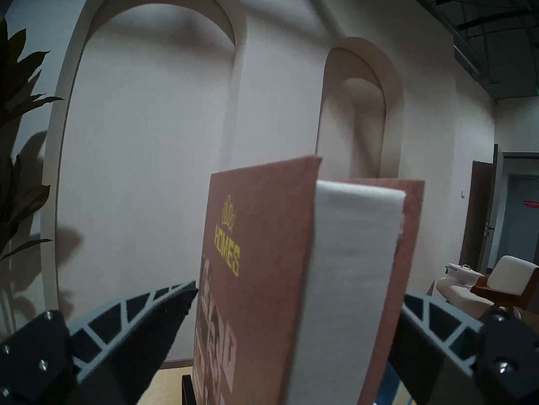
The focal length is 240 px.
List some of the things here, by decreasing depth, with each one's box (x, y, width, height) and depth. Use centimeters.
- dark door: [459, 161, 37, 109]; 290.9 cm
- dark door: [475, 144, 24, 128]; 265.5 cm

